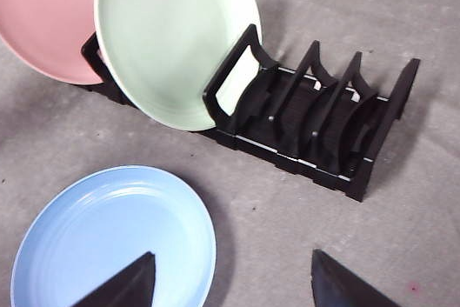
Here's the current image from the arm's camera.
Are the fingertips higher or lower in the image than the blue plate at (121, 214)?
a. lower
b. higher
a
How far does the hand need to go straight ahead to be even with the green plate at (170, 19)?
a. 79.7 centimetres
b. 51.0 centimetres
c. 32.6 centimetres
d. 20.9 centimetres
c
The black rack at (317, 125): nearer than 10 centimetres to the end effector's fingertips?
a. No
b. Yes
a
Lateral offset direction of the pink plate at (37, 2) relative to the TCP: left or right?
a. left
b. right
a
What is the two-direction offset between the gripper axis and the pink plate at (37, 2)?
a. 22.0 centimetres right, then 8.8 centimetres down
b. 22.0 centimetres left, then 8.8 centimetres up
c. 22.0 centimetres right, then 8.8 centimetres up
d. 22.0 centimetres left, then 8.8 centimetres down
b
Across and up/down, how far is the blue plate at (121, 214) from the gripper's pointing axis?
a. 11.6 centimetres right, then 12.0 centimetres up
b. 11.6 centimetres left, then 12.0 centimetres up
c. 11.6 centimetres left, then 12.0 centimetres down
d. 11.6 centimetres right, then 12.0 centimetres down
c
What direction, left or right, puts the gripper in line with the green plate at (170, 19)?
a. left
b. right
a
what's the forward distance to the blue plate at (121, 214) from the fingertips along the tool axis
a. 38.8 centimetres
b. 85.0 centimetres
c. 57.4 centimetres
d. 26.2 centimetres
d
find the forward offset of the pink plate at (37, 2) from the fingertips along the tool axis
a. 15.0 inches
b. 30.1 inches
a
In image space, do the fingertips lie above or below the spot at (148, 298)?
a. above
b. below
a
